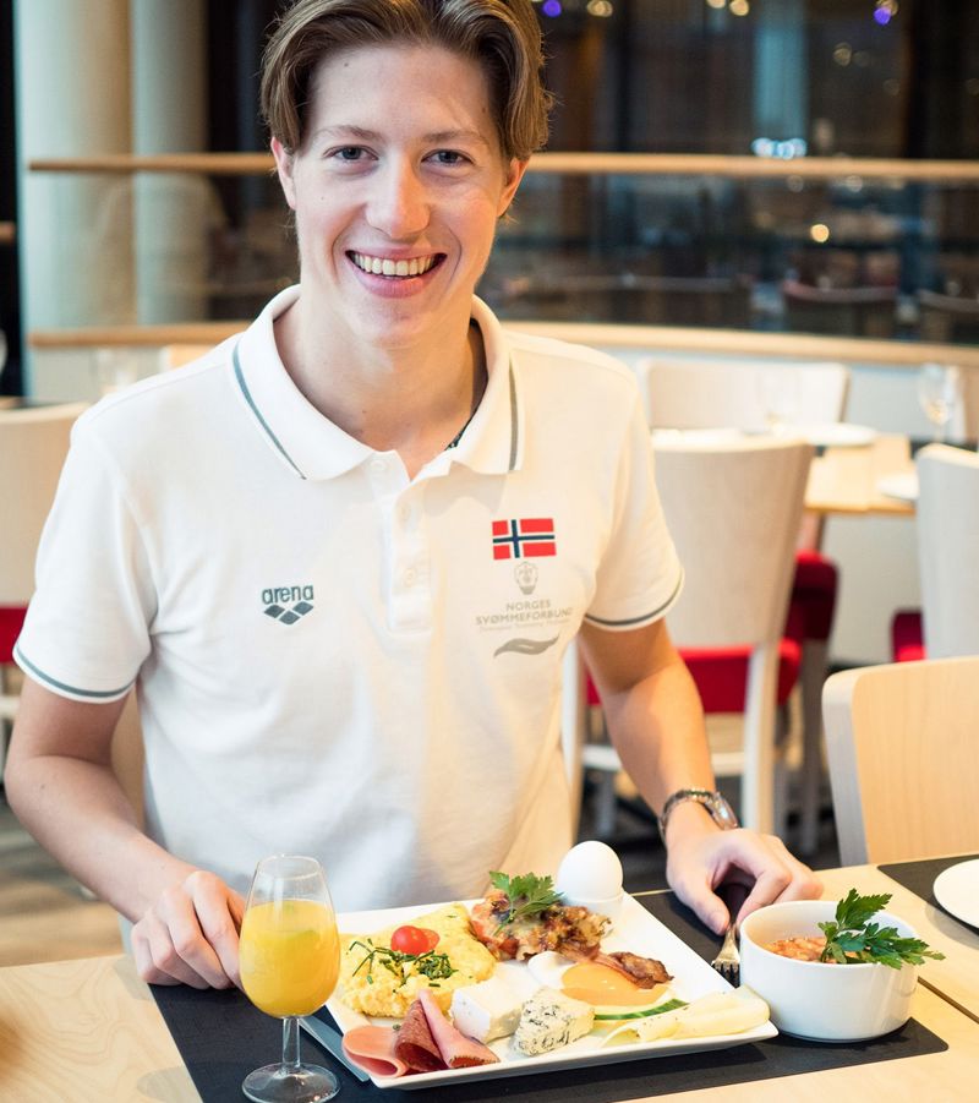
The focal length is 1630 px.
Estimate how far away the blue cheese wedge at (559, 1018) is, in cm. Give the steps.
Opposite edges: (517, 1024), (594, 1024)
Actual size ~ 5.3 cm
Size in pixels = 594 - 517 = 77 px
Depth = focal length * actual size / size in pixels = 1630 * 5.3 / 77 = 112.2 cm
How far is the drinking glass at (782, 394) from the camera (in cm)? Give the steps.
Opposite edges: (777, 364), (782, 432)
Actual size ~ 17.6 cm
Size in pixels = sqrt((782 - 777)**2 + (432 - 364)**2) = 68 px
Depth = focal length * actual size / size in pixels = 1630 * 17.6 / 68 = 421.9 cm
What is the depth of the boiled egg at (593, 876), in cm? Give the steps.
Opposite edges: (593, 841), (593, 911)
Actual size ~ 5.7 cm
Size in pixels = 911 - 841 = 70 px
Depth = focal length * actual size / size in pixels = 1630 * 5.7 / 70 = 132.7 cm
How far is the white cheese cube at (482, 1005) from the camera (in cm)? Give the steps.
Opposite edges: (453, 1024), (522, 998)
Actual size ~ 5.1 cm
Size in pixels = sqrt((522 - 453)**2 + (1024 - 998)**2) = 74 px
Depth = focal length * actual size / size in pixels = 1630 * 5.1 / 74 = 112.3 cm
